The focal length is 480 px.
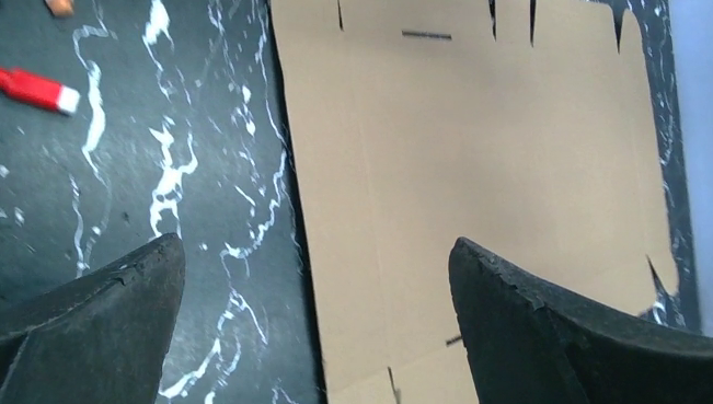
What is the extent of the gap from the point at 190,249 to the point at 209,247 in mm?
12

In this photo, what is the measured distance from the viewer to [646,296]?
601 mm

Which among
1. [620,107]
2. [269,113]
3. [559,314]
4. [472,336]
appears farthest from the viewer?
[620,107]

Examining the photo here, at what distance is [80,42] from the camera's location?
0.805 ft

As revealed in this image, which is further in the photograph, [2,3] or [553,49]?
[553,49]

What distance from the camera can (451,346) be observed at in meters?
0.400

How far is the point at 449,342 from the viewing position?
1.304 feet

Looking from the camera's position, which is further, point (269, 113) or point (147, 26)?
point (269, 113)

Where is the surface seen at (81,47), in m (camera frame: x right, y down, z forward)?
(-0.151, -0.085, 0.246)

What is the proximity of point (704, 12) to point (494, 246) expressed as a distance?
54.9 cm

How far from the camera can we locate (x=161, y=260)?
0.403 ft

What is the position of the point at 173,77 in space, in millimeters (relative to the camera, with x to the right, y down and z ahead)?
(-110, -75, 275)

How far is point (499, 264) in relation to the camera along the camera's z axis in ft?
0.382

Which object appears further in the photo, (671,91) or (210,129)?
(671,91)

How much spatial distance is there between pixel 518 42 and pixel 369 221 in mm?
262

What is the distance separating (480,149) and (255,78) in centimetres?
22.1

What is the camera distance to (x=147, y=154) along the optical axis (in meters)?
0.265

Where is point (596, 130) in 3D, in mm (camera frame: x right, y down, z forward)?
(273, -82, 556)

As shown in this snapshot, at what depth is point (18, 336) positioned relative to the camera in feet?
0.216

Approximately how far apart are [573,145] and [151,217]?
44.3 cm

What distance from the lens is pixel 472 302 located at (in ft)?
0.415

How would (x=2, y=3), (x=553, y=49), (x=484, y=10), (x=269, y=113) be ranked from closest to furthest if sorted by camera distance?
(x=2, y=3)
(x=269, y=113)
(x=484, y=10)
(x=553, y=49)

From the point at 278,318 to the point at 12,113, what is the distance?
19.3 centimetres
